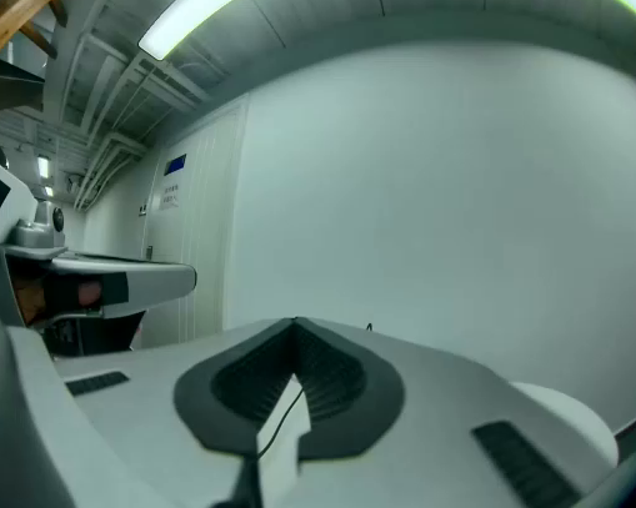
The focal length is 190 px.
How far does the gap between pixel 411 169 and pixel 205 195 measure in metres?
0.936

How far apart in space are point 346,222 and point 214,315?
2.232ft

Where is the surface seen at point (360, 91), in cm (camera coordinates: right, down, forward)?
(20.4, -68.3, 63.1)

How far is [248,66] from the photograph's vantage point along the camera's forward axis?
0.871 m

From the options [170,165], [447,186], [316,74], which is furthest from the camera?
[170,165]

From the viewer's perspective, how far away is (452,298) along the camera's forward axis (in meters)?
0.516

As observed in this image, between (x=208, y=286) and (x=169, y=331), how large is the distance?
16.83 inches

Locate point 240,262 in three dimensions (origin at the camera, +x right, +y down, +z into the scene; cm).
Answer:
(-31.4, 4.1, 73.4)

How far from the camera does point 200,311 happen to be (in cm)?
78.0

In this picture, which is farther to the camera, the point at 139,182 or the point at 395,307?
the point at 139,182

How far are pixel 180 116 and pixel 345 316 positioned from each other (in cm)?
179.4

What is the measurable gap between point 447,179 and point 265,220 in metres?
0.668

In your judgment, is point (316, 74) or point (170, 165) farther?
point (170, 165)

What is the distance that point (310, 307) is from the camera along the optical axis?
64.4 centimetres

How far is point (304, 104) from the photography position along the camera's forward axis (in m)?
0.712

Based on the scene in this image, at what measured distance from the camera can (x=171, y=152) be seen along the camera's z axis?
98.2cm

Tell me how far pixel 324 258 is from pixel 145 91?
171.3 centimetres

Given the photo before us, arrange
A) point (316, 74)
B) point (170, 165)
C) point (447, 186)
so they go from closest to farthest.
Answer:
point (447, 186) < point (316, 74) < point (170, 165)

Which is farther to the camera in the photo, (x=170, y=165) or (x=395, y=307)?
(x=170, y=165)

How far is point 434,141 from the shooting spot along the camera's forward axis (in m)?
0.537

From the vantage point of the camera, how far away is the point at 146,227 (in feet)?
3.199

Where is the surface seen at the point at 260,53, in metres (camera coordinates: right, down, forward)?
(-0.355, -1.356, 0.813)

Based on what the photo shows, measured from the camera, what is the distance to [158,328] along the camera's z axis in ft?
2.848
